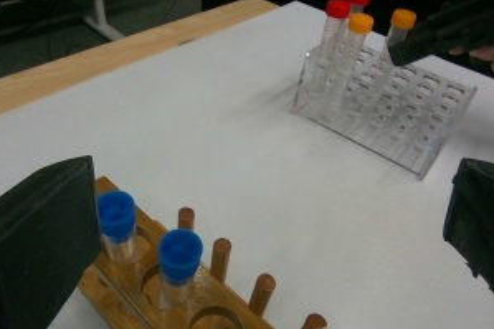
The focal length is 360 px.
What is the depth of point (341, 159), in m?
0.361
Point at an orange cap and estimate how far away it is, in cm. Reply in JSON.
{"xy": [361, 23], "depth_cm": 32.1}
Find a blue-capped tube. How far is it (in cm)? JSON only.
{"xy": [114, 202], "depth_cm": 14.5}
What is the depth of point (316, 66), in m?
0.365
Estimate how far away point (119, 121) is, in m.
0.368
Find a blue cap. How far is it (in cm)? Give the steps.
Location: (180, 247)
Edges: (180, 228), (180, 283)
Size in pixels = 283 − 228 = 55 px
Actual size ≈ 2.0 cm
Distance from the camera = focal length × actual size / size in pixels = 360 × 2.0 / 55 = 13.1 cm
